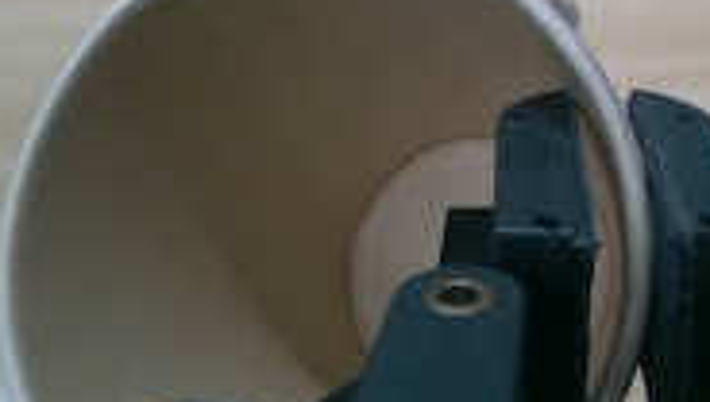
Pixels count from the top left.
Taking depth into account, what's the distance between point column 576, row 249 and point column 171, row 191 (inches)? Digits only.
3.8
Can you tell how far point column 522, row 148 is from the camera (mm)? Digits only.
89
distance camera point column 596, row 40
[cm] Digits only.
38.6
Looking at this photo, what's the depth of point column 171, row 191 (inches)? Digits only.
6.2
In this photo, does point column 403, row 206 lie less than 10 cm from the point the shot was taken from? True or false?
False.
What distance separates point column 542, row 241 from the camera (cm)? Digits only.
7.4
